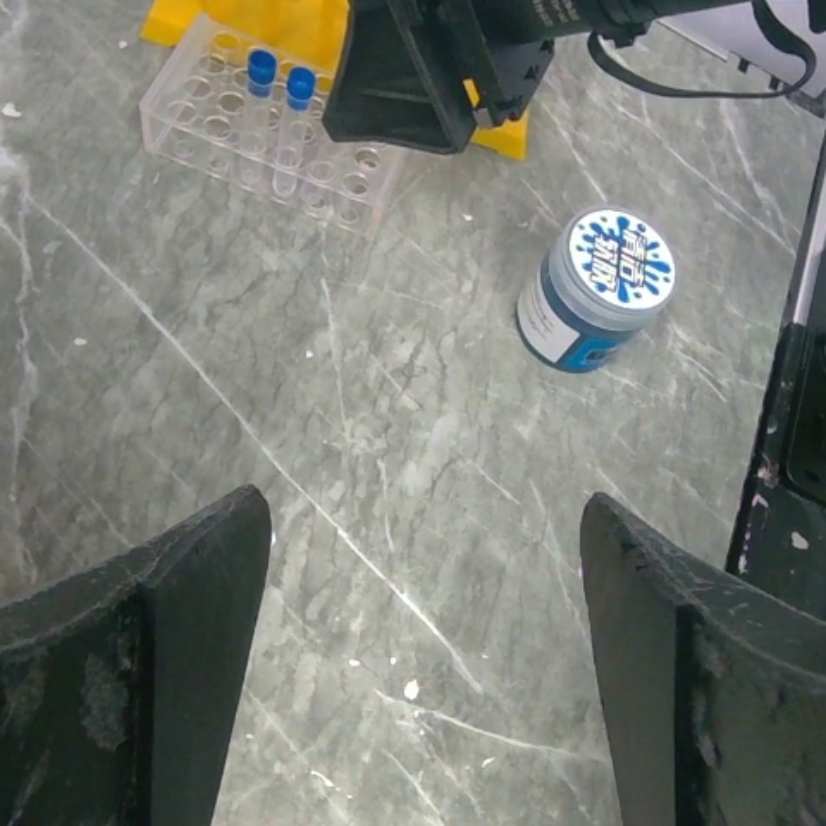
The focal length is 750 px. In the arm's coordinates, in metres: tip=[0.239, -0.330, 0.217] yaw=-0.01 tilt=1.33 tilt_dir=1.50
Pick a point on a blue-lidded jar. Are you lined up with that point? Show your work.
Blue-lidded jar: pixel (601, 288)
Spot straight below the gripper: (320, 643)
Offset right in the picture ~ 0.114 m
Offset up in the picture ~ 0.162 m
Picture right, in the arm's axes = (cos(yaw), sin(yaw)) = (cos(-0.01), sin(-0.01)) = (1.000, -0.010)
Picture up, in the arm's axes = (-sin(yaw), cos(yaw)) = (0.010, 1.000)
Move = offset right * picture right + offset up * picture up = 0.114 * (1.000, -0.010) + 0.162 * (0.010, 1.000) = (0.116, 0.161) m
New position = tip + move = (0.239, -0.330) + (0.116, 0.161) = (0.355, -0.169) m
Distance to move = sqrt(0.116**2 + 0.161**2) = 0.198 m
Lined up (within 0.02 m)? 0.198 >= 0.02, so no
